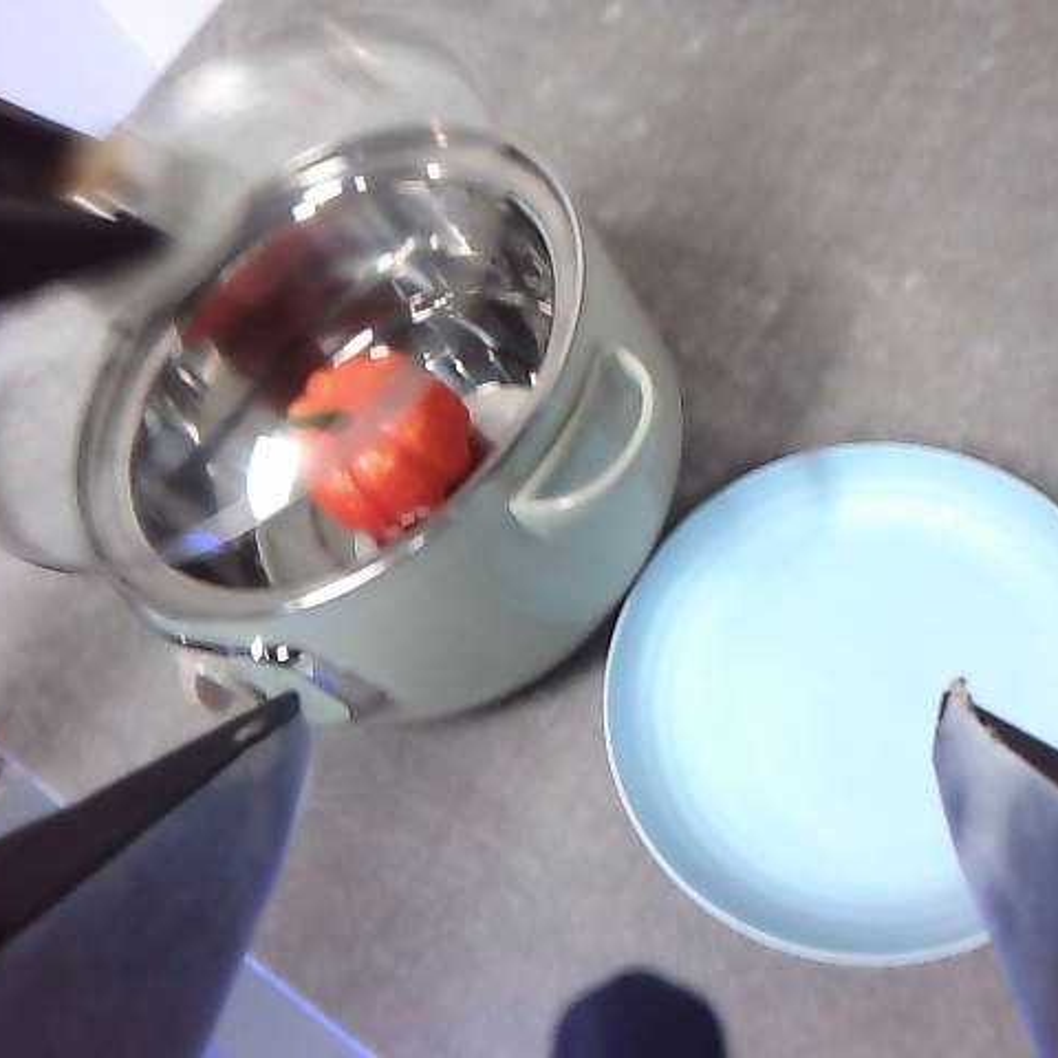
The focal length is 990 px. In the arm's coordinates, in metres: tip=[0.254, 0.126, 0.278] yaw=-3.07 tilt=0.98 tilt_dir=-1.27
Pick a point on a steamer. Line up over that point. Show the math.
Steamer: pixel (543, 554)
Going straight down, the gripper lands at: (858, 996)
Gap right in the image: about -0.088 m
Gap up in the image: about 0.142 m
Image right, in the arm's axes = (cos(yaw), sin(yaw)) = (cos(-3.07), sin(-3.07)) = (-0.997, -0.072)
Image up, in the arm's axes = (-sin(yaw), cos(yaw)) = (0.072, -0.997)
Move = gap right * image right + gap up * image up = -0.088 * (-0.997, -0.072) + 0.142 * (0.072, -0.997) = (0.098, -0.135) m
New position = tip + move = (0.254, 0.126) + (0.098, -0.135) = (0.352, -0.009) m
Length of the move = sqrt(0.098^2 + (-0.135)^2) = 0.167 m
Lined up before the move (within 0.02 m)? 0.167 >= 0.02, so no
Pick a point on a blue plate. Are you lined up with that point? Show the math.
Blue plate: pixel (871, 695)
Going straight down, the gripper lands at: (858, 996)
Gap right in the image: about 0.020 m
Gap up in the image: about 0.105 m
Image right, in the arm's axes = (cos(yaw), sin(yaw)) = (cos(-3.07), sin(-3.07)) = (-0.997, -0.072)
Image up, in the arm's axes = (-sin(yaw), cos(yaw)) = (0.072, -0.997)
Move = gap right * image right + gap up * image up = 0.020 * (-0.997, -0.072) + 0.105 * (0.072, -0.997) = (-0.012, -0.106) m
New position = tip + move = (0.254, 0.126) + (-0.012, -0.106) = (0.242, 0.020) m
Length of the move = sqrt((-0.012)^2 + (-0.106)^2) = 0.107 m
Lined up (within 0.02 m)? 0.107 >= 0.02, so no
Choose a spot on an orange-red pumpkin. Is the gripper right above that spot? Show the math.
Orange-red pumpkin: pixel (391, 448)
Going straight down, the gripper lands at: (858, 996)
Gap right in the image: about -0.150 m
Gap up in the image: about 0.192 m
Image right, in the arm's axes = (cos(yaw), sin(yaw)) = (cos(-3.07), sin(-3.07)) = (-0.997, -0.072)
Image up, in the arm's axes = (-sin(yaw), cos(yaw)) = (0.072, -0.997)
Move = gap right * image right + gap up * image up = -0.150 * (-0.997, -0.072) + 0.192 * (0.072, -0.997) = (0.163, -0.181) m
New position = tip + move = (0.254, 0.126) + (0.163, -0.181) = (0.417, -0.055) m
Length of the move = sqrt(0.163^2 + (-0.181)^2) = 0.244 m
Lined up (within 0.02 m)? 0.244 >= 0.02, so no
